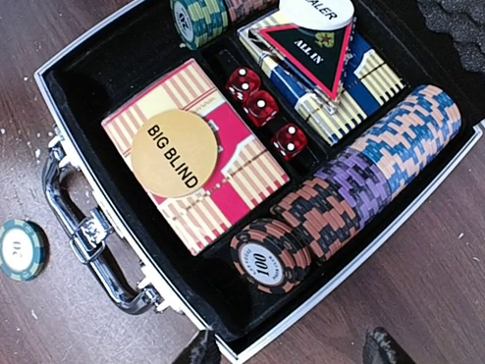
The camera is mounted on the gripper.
Should an alarm that triggers when the handle is left of the gripper in the camera view stay silent?
=> No.
In the camera view, is neither 'the gripper is left of the handle' nor 'the handle is right of the gripper' false?
=> No.
Scanning the gripper left-to-right across the camera view, does it line up with the chip at (x=22, y=247) before or after crossing where it is now?
=> Before.
